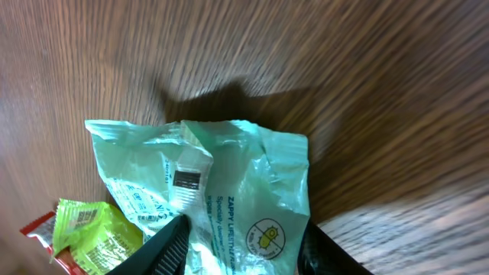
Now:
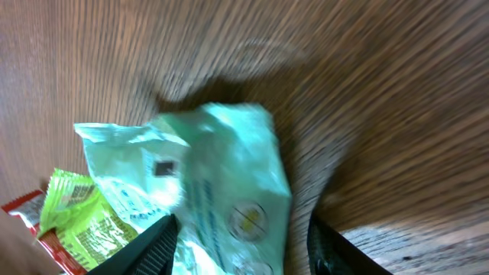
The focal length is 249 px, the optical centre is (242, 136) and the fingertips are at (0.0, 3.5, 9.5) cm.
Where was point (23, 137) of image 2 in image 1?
[34, 166]
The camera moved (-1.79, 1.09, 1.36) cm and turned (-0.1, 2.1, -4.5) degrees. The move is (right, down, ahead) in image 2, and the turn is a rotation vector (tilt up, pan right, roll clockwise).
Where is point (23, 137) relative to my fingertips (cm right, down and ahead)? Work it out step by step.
In image 1: (34, 166)
Lens distortion: small
Corrected for the turn = (34, 166) rotated by (0.1, -2.1, 4.5) degrees = (16, 149)
Parallax in y = 149 - 137 = 12 px
Pixels from centre = 149 - 136 = 13 px
Depth = (focal length * move down - pixels from centre * move ahead) / parallax = (249 * 1.09 - 13 * 1.36) / 12 = (271.41 - 17.68) / 12 = 253.73 / 12 = 21.1 cm
Right of the camera: about -18.8 cm
Down from the camera: about 0.1 cm
From the fingertips = (right, down, depth) - fingertips = (-18.8, 0.1, 21.1) - (0.0, 3.5, 9.5) = (-18.8, -3.4, 11.6) cm
Between the fingers? no
